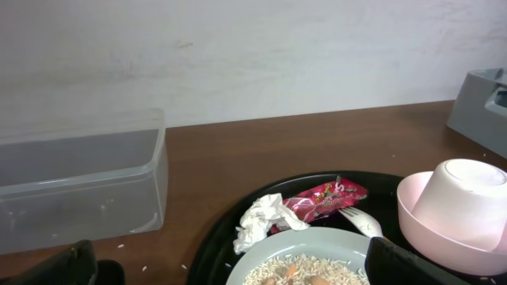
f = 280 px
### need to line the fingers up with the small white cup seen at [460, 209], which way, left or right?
right

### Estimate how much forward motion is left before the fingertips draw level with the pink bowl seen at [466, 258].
11 centimetres

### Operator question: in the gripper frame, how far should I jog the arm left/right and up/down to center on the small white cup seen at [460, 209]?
21 centimetres right, 8 centimetres down

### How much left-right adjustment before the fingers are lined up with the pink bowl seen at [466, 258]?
20 centimetres right

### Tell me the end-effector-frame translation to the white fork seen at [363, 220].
15 centimetres right, 13 centimetres down, 18 centimetres forward

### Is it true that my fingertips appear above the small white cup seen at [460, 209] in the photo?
no

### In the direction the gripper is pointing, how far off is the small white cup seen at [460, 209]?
13 centimetres

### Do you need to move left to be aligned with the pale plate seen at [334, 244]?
no

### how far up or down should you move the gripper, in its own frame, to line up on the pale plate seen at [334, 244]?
14 centimetres down

